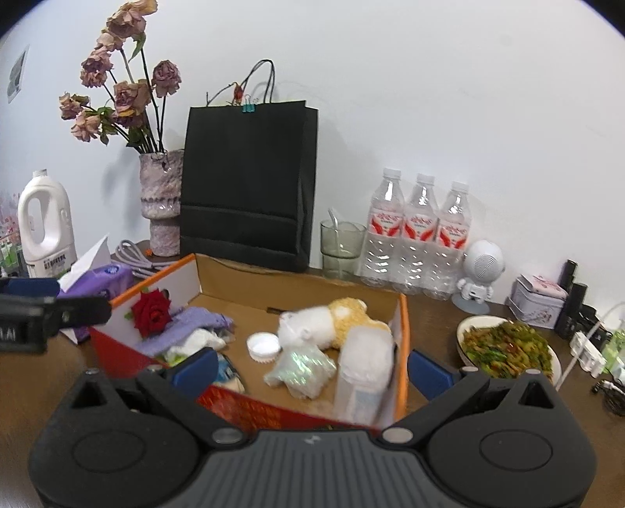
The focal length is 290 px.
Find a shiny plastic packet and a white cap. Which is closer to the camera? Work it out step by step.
Shiny plastic packet: pixel (301, 368), depth ≈ 27.0 cm
White cap: pixel (263, 346), depth ≈ 34.1 cm
Comparison: 27.0 < 34.1
Answer: shiny plastic packet
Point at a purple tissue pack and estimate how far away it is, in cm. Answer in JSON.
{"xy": [98, 279], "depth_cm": 33.5}
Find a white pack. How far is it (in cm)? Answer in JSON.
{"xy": [366, 371], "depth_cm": 23.0}
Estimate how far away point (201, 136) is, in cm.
47.2
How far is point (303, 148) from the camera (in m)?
0.436
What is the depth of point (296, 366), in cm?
27.2
